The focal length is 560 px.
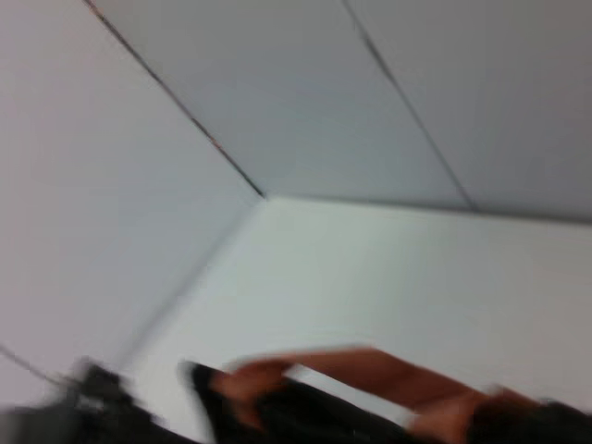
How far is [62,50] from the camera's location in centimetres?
75.0

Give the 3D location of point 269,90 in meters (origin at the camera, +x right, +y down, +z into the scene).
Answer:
(-0.038, -0.155, 0.653)

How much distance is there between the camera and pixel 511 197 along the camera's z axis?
53.3 cm

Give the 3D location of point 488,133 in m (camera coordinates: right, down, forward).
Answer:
(0.159, -0.077, 0.480)

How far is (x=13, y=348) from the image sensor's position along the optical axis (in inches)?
29.36

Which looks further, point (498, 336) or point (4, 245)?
point (4, 245)

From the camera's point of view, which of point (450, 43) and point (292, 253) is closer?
point (450, 43)

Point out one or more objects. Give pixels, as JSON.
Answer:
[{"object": "orange strap", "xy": [370, 371]}]

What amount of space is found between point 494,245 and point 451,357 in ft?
0.406

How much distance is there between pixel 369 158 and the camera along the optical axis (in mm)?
642

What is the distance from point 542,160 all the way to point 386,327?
20.8cm

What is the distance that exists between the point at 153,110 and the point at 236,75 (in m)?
0.215

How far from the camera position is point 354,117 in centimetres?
59.1

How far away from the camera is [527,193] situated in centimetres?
51.3

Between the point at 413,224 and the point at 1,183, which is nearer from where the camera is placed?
the point at 413,224

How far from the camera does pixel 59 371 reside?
78.4 centimetres

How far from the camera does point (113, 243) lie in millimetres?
816

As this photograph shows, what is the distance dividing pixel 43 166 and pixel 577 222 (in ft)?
2.107
